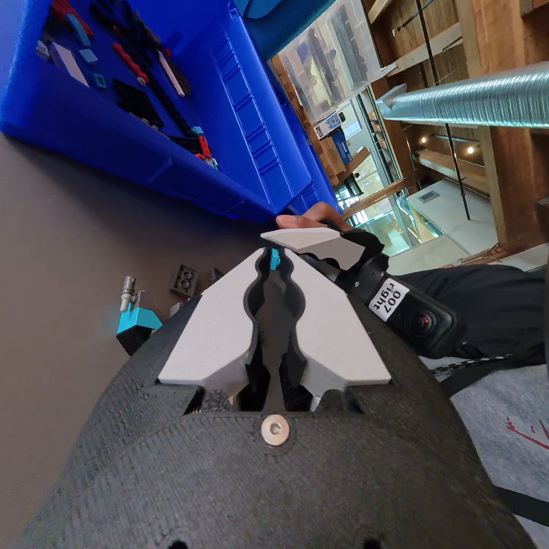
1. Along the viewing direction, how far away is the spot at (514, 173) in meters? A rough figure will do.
about 3.1 metres
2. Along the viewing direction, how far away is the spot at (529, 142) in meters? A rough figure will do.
about 2.8 metres
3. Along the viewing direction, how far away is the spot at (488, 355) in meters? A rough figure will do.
about 0.3 metres
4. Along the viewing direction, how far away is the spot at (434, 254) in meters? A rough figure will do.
about 4.4 metres
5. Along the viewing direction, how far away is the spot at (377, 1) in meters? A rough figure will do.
about 4.6 metres
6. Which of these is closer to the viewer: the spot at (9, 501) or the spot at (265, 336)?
the spot at (9, 501)
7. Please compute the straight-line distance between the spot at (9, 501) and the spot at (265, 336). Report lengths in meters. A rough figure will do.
about 0.2 metres
